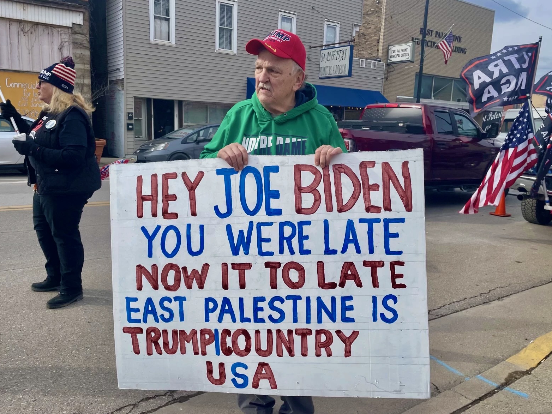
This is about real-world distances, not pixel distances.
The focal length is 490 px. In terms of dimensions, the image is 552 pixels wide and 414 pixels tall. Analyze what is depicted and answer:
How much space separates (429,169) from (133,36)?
11890 millimetres

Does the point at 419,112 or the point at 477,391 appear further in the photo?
the point at 419,112

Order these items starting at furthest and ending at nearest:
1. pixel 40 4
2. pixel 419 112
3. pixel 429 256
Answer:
pixel 40 4 > pixel 419 112 > pixel 429 256

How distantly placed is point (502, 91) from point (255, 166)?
5.78 m

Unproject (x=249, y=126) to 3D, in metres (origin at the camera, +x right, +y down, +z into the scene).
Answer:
(-0.13, -0.40, 2.44)

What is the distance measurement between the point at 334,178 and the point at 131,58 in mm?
16144

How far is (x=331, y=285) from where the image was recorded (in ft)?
7.29

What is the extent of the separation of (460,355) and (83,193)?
10.0 feet

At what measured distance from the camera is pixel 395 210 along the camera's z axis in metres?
2.17

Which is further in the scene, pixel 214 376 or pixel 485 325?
pixel 485 325

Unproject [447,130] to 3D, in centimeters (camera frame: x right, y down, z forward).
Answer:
(324, -144, 931)

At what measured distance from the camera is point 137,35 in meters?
16.7

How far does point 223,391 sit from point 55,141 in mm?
2443

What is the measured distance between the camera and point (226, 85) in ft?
61.8

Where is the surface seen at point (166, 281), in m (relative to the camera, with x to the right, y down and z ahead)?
(-0.50, 0.34, 2.28)

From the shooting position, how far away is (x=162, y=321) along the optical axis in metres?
2.30

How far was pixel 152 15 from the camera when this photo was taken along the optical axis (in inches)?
665

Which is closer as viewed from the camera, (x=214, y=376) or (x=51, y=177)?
(x=214, y=376)

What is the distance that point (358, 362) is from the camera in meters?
2.24

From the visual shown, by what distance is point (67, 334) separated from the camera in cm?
361

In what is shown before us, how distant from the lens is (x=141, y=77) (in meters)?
17.0

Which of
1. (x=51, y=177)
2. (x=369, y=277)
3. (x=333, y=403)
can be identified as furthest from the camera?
(x=51, y=177)

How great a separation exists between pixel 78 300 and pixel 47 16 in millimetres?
14543
